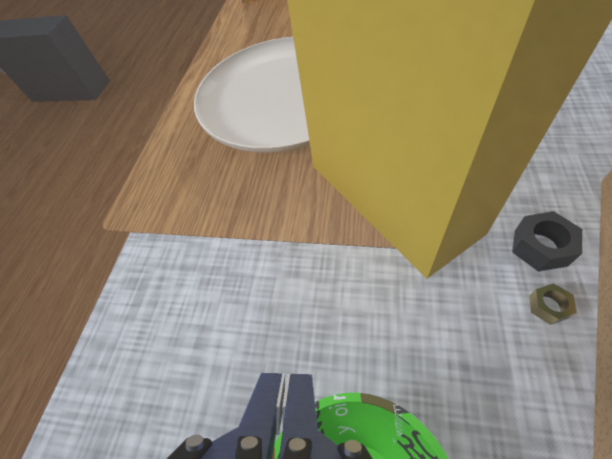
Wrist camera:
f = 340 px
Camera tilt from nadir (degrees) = 34 deg
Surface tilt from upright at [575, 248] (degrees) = 89 deg
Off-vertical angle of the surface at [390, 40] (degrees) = 0 deg
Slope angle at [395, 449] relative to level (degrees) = 59 deg
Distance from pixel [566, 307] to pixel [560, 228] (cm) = 5 centimeters
